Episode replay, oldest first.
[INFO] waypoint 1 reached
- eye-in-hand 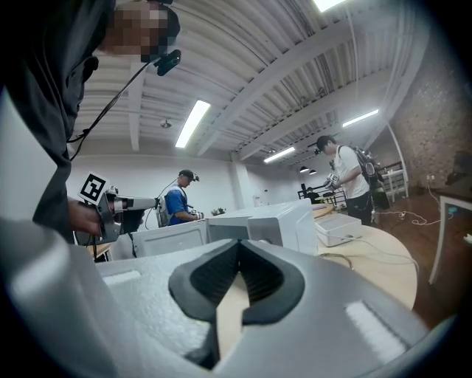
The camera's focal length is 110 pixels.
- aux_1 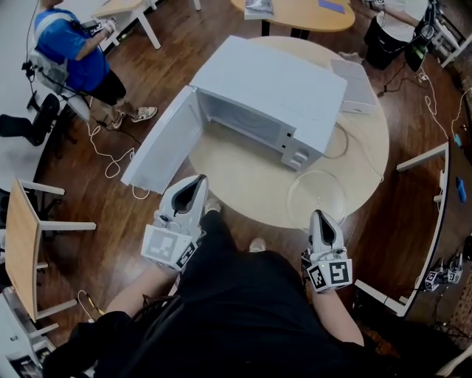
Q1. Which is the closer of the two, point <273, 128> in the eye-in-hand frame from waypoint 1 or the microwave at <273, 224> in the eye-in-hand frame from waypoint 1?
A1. The microwave at <273, 224> in the eye-in-hand frame from waypoint 1.

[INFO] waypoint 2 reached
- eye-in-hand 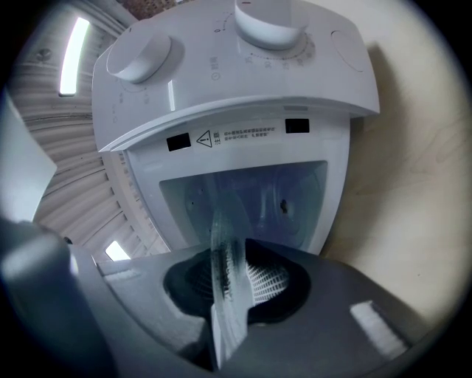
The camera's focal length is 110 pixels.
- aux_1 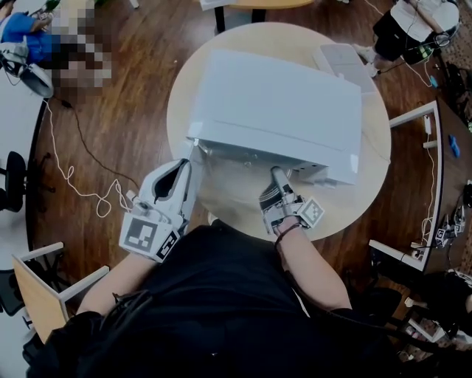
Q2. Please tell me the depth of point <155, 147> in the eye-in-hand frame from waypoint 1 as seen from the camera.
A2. 2.24 metres.

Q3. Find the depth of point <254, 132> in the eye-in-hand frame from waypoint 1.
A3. 2.81 metres.

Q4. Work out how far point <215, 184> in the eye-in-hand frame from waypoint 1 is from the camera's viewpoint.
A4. 3.22 metres.

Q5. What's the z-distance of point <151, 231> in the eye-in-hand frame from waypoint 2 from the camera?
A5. 1.51 metres.

